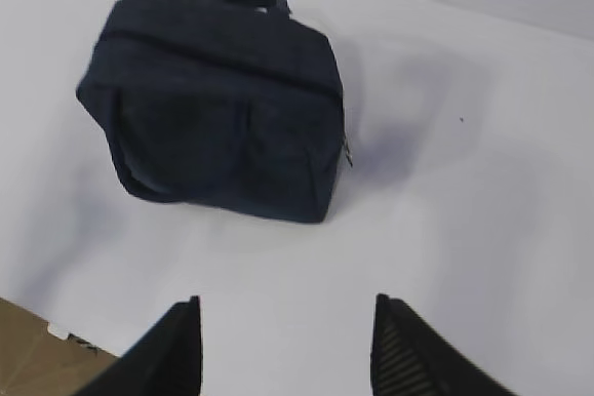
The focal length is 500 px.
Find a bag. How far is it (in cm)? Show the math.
Pixel: (212, 96)
Edges: (81, 82), (342, 119)
Size in pixels = √((342 − 81)² + (119 − 82)²) = 264 px
Real size ≈ 21.9 cm
Depth = focal length × real size / size in pixels = 500 × 21.9 / 264 = 41.5 cm
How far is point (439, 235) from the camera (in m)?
0.53
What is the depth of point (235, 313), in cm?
51.4
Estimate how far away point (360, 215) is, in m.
0.55
